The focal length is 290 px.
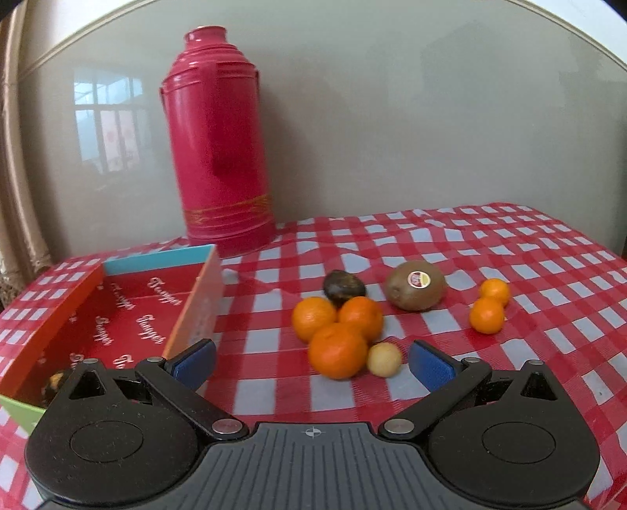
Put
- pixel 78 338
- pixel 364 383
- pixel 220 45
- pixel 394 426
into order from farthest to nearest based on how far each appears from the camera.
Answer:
pixel 220 45 → pixel 78 338 → pixel 364 383 → pixel 394 426

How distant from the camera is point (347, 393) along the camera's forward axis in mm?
193

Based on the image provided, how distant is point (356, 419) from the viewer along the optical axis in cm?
17.2

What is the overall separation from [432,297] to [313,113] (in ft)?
1.29

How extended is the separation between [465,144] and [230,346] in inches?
22.19

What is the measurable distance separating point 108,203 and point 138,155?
0.438 ft

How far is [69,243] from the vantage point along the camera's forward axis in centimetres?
53.7

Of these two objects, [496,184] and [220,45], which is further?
[496,184]

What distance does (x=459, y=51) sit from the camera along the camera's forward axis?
411 mm

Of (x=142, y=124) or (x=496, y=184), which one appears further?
(x=496, y=184)

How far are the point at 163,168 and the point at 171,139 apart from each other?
0.516 feet

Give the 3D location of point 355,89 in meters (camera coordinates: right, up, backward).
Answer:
(0.076, 0.329, -0.454)

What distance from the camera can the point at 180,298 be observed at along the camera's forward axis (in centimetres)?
32.1

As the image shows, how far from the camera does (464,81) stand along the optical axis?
1.445ft

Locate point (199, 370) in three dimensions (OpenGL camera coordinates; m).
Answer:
(-0.048, -0.042, -0.113)

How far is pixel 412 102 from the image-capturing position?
46.5cm

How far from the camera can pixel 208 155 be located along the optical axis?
349 millimetres
